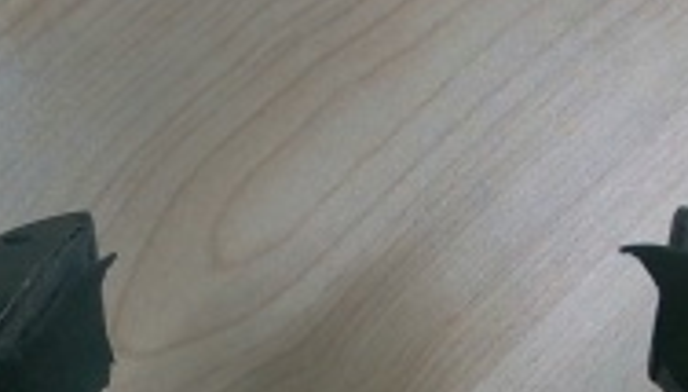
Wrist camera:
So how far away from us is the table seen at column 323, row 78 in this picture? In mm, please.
The depth is 145 mm.
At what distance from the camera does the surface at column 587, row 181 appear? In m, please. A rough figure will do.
I'd say 0.15 m.
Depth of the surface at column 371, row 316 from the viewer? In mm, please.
About 141 mm.
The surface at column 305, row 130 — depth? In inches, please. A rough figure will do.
6 in or so.
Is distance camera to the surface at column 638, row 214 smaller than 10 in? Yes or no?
Yes
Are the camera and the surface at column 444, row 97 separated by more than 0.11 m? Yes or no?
Yes
